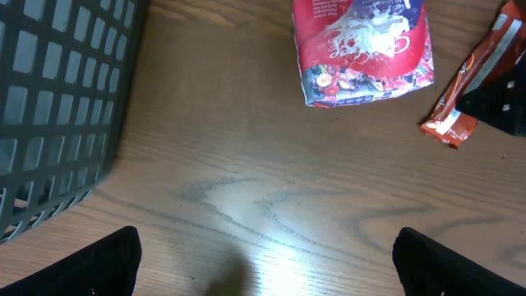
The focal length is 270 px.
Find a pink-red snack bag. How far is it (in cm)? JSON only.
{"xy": [364, 41], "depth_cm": 26.2}
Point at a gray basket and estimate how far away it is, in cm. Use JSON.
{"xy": [70, 38], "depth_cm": 21.0}
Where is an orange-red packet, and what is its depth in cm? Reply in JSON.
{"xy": [449, 126], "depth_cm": 31.1}
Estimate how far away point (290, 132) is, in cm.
33.4
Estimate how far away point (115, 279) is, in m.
0.085
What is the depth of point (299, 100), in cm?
33.1
